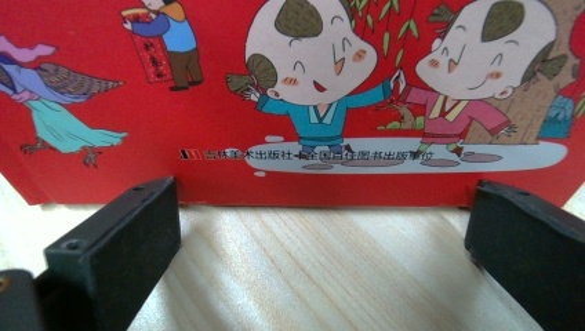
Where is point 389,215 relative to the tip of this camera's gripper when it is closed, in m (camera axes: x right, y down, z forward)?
(0.024, 0.010, -0.012)

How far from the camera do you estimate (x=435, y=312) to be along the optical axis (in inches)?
3.42

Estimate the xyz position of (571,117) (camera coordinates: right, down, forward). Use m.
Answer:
(0.063, -0.011, 0.067)

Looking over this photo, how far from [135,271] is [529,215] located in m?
0.086

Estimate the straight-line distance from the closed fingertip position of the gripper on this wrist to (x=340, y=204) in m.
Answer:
0.021

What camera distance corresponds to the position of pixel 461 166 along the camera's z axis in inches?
3.01

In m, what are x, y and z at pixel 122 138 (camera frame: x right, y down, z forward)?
(-0.042, -0.007, 0.074)

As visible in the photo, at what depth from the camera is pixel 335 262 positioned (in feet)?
0.308

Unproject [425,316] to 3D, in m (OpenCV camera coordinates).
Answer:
(0.039, 0.044, 0.086)

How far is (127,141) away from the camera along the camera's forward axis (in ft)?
0.245

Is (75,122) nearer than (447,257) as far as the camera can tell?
Yes

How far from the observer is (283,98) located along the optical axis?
66 millimetres

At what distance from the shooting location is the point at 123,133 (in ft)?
0.240

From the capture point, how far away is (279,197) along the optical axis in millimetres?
86

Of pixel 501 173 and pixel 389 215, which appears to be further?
pixel 389 215

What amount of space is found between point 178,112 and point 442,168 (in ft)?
0.219

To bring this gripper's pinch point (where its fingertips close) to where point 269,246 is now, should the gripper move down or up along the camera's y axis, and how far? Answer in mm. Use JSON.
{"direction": "down", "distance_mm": 19}

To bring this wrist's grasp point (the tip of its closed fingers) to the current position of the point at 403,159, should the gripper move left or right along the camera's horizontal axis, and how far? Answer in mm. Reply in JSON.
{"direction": "right", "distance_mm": 19}

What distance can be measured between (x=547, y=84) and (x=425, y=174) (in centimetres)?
3.1

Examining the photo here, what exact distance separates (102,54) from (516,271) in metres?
0.102

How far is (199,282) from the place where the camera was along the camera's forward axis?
0.092 meters

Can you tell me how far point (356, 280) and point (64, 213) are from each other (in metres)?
0.092

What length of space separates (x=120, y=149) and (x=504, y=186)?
99 millimetres

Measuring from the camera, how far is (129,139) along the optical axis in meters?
0.074

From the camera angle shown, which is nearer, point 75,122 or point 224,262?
point 75,122
